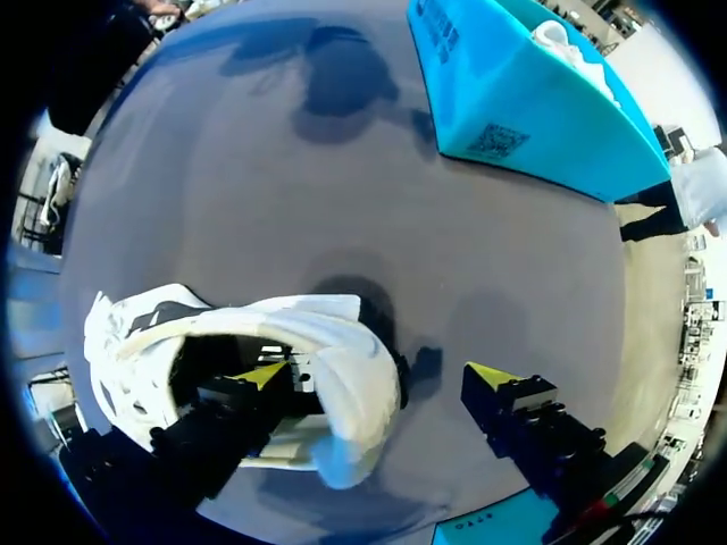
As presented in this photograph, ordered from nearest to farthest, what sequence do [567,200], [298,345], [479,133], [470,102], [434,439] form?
[298,345] < [470,102] < [479,133] < [434,439] < [567,200]

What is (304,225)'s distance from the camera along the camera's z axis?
174 mm

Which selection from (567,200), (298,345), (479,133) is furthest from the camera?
(567,200)

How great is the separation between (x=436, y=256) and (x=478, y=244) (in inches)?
1.63

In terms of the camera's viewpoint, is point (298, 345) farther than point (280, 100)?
No

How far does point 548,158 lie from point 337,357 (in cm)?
24.1

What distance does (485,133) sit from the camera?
148 mm

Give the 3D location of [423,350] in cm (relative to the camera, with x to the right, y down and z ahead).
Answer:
(3.4, 5.5, 17.8)

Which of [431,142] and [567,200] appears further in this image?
[567,200]

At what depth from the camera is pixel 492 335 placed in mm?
187

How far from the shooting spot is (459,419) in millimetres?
178

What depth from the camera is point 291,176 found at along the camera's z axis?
17.5cm

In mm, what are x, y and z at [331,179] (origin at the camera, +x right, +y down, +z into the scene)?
(-39, -80, 179)

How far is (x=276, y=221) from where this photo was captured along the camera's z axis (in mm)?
171

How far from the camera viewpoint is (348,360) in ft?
0.26

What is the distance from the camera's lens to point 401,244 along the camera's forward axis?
0.596 ft

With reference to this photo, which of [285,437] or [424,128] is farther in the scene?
[424,128]

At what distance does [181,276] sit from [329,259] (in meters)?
0.14

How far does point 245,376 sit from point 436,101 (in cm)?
25.5

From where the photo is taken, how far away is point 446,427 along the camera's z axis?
0.578ft

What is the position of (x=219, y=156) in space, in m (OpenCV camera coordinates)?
(-0.151, -0.117, 0.167)

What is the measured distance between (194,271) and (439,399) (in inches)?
9.15

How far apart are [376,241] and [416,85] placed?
0.19 m
